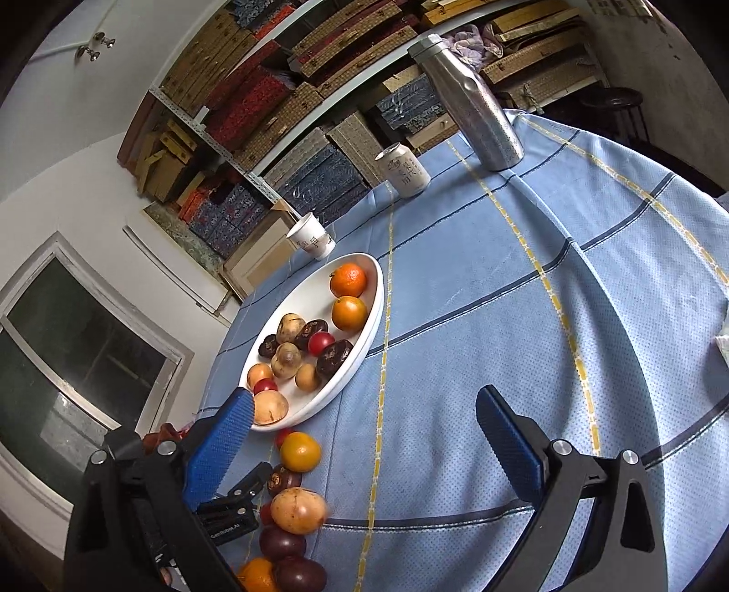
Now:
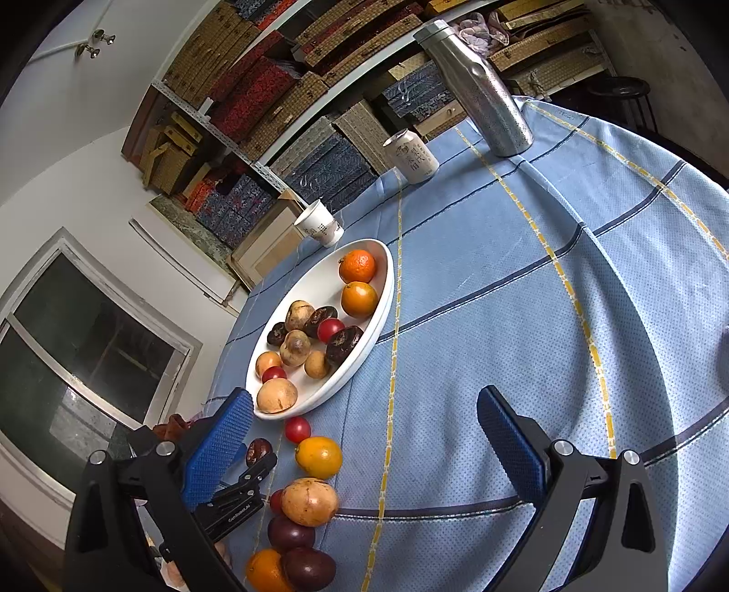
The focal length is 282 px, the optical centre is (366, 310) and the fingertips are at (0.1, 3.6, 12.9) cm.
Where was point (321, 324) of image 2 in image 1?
[312, 337]
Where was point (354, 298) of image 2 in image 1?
[344, 313]
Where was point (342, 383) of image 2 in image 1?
[332, 396]
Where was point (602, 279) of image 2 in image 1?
[588, 294]
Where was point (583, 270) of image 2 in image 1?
[570, 285]
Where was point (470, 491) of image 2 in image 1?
[458, 502]
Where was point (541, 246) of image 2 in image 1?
[529, 261]
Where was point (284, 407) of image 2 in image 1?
[274, 419]
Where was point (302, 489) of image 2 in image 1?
[290, 496]
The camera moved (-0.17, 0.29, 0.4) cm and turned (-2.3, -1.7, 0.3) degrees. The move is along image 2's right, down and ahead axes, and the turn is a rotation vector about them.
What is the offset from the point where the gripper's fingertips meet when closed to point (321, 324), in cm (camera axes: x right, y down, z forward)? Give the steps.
Same point in image 1: (312, 337)
Lens distortion: small
With the camera's turn undone = (312, 337) rotated by (2.3, 1.7, -0.3) degrees = (321, 326)
Shift in y = 326 - 324 = 2 px, too small to triangulate
Depth ~ 29.7 cm
Right of the camera = (x - centre x) * depth / focal length = (321 - 366) * 29.7 / 282 = -4.7 cm
Down from the camera = (y - centre y) * depth / focal length = (324 - 310) * 29.7 / 282 = 1.5 cm
From the fingertips = (right, down, depth) - fingertips = (-4.7, 1.5, 29.7) - (0.1, 3.6, 12.9) = (-4.8, -2.1, 16.8) cm
Would closing now pinch that exact spot? no
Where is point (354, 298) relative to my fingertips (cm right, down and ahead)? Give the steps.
Same point in image 1: (344, 313)
Lens distortion: small
With the camera's turn undone = (344, 313) rotated by (2.3, 1.7, -0.3) degrees = (352, 302)
Shift in y = 302 - 298 = 4 px, too small to triangulate
Depth ~ 27.7 cm
Right of the camera = (x - centre x) * depth / focal length = (354 - 366) * 27.7 / 282 = -1.2 cm
Down from the camera = (y - centre y) * depth / focal length = (298 - 310) * 27.7 / 282 = -1.2 cm
From the fingertips = (right, down, depth) - fingertips = (-1.2, -1.2, 27.7) - (0.1, 3.6, 12.9) = (-1.3, -4.8, 14.8) cm
Would closing now pinch that exact spot? no
